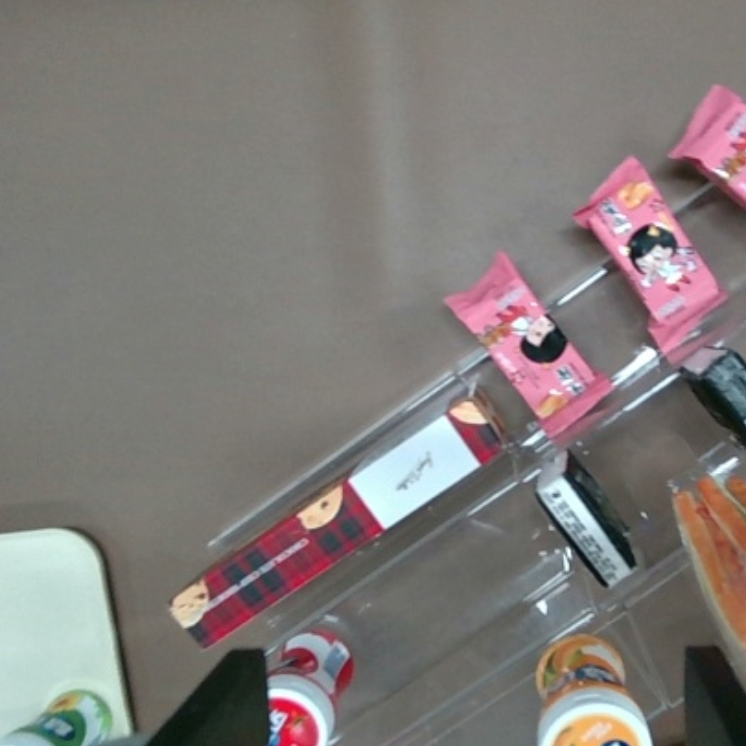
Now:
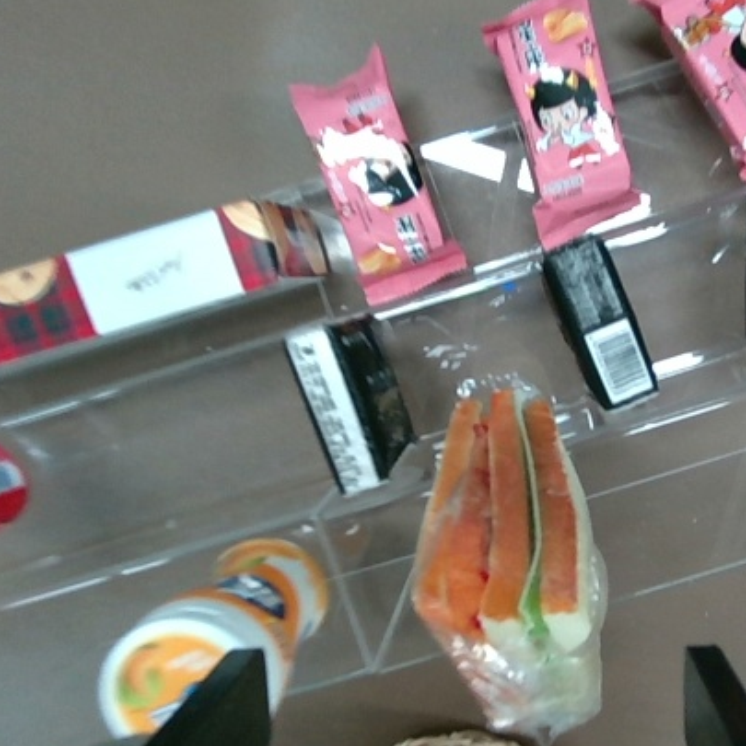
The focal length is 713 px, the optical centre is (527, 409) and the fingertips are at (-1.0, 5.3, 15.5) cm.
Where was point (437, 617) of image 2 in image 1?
out of view
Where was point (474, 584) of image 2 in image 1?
out of view
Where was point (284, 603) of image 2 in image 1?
[615, 676]
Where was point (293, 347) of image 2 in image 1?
[545, 495]
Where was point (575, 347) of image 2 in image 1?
[737, 430]
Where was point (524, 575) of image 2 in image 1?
out of view
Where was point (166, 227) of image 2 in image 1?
[413, 437]
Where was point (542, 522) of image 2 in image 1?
out of view
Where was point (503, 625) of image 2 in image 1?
out of view
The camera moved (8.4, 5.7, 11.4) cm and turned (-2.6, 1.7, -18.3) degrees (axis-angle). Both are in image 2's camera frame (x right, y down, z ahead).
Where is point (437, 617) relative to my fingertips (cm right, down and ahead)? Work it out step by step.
Same point in image 1: out of view, so can't triangulate
Depth by eye ≈ 21.1 cm
Right of the camera = (x − centre x) × depth ÷ focal length = (437 − 527) × 21.1 ÷ 713 = -2.7 cm
Down from the camera = (y − centre y) × depth ÷ focal length = (617 − 409) × 21.1 ÷ 713 = 6.2 cm
Offset = (right, down, depth) − fingertips = (-2.7, 6.2, 21.1) − (-1.0, 5.3, 15.5) = (-1.7, 0.9, 5.6) cm
Would the fingertips close on that exact spot? no
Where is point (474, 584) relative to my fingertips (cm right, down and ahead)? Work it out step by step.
Same point in image 1: out of view, so can't triangulate
Depth by eye ≈ 21.4 cm
Right of the camera = (x − centre x) × depth ÷ focal length = (474 − 527) × 21.4 ÷ 713 = -1.6 cm
Down from the camera = (y − centre y) × depth ÷ focal length = (584 − 409) × 21.4 ÷ 713 = 5.3 cm
Offset = (right, down, depth) − fingertips = (-1.6, 5.3, 21.4) − (-1.0, 5.3, 15.5) = (-0.6, 0.0, 5.9) cm
Would the fingertips close on that exact spot? no
